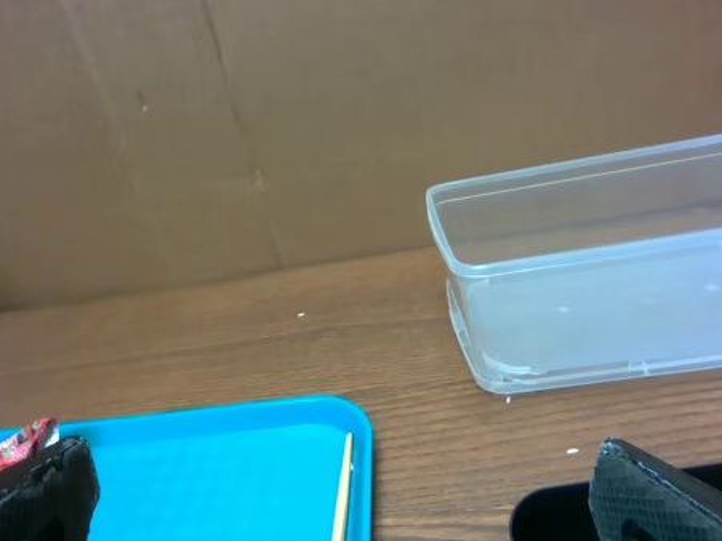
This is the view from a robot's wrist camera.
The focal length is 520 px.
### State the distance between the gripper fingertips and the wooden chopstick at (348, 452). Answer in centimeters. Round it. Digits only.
26

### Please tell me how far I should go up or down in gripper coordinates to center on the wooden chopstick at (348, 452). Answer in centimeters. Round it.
down: 18

